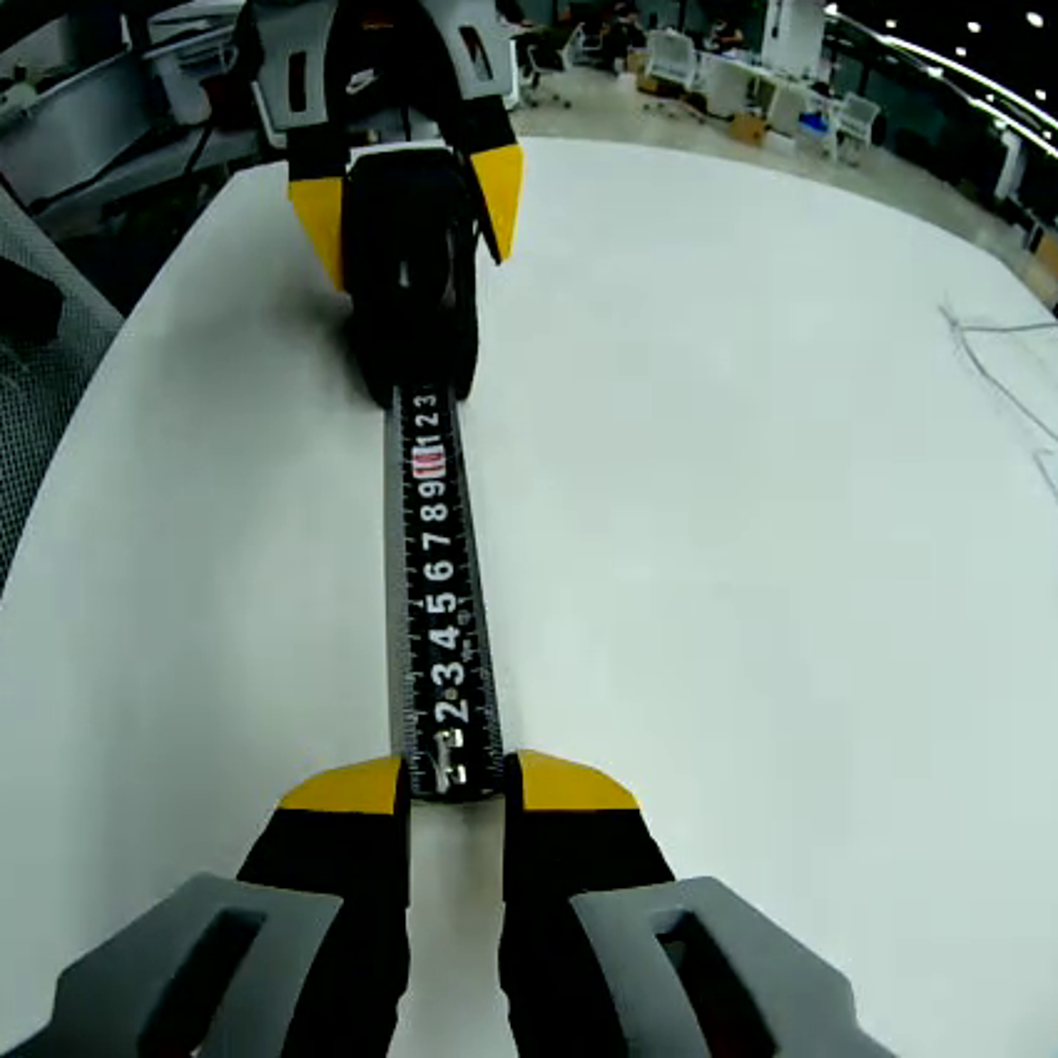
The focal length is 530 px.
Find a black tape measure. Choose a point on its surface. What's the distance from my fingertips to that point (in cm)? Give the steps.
Where the fingertips would meet: at (476, 736), depth ≈ 12.5 cm
Black tape measure: at (449, 728), depth ≈ 12.0 cm
Ahead = object depth − fingertip depth = 12.0 − 12.5 = -0.5 cm
Right of the fingertips ≈ -0.7 cm
Down from the fingertips ≈ -0.5 cm
Straight-line distance = √(ahead² + right² + down²) = √((-0.5)² + (-0.7)² + (-0.5)²) = 1.0 cm
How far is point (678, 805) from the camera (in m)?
0.108
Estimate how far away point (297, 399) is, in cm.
19.0
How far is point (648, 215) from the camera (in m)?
0.291
